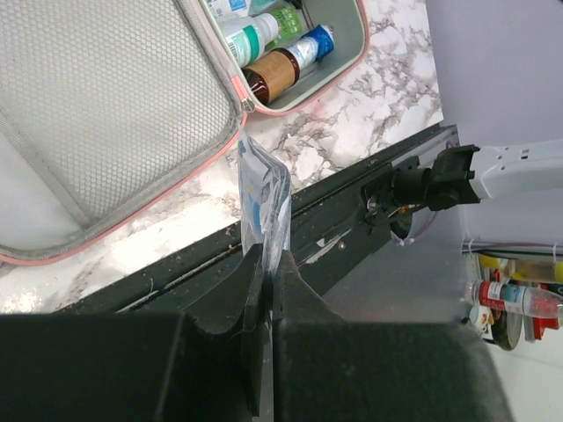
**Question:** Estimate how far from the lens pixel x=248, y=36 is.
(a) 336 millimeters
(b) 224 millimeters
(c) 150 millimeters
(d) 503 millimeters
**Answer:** a

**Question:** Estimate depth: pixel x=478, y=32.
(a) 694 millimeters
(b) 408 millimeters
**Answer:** a

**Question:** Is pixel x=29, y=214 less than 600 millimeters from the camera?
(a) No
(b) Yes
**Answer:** b

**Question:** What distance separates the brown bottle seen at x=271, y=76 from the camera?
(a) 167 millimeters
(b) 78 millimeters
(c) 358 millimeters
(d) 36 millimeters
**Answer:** c

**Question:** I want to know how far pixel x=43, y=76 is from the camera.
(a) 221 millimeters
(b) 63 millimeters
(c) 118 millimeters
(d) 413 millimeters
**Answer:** a

